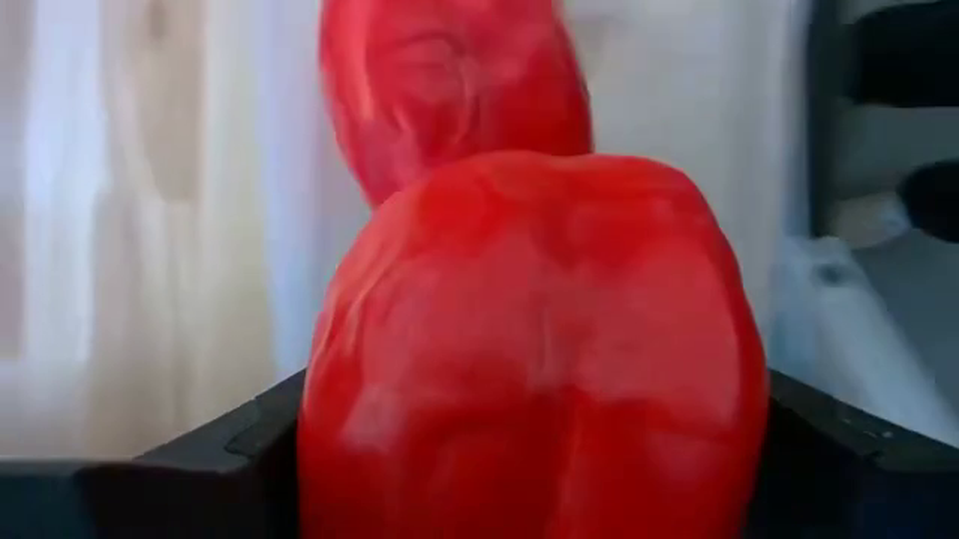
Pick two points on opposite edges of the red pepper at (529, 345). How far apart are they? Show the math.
Physical size ≈ 6.2 cm
Endpoints: (315, 345), (760, 345)
Apparent size = 760 − 315 = 445 px
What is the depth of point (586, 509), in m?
0.061
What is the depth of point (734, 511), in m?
0.064
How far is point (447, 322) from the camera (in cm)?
6.3
